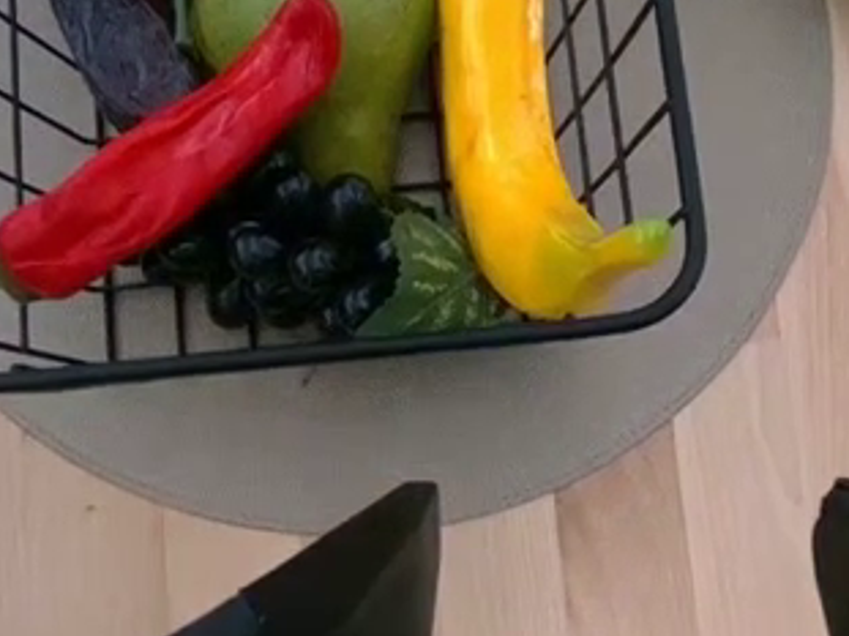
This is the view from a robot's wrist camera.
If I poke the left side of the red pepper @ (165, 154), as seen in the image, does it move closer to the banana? yes
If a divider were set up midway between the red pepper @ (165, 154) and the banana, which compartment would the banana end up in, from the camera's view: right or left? right
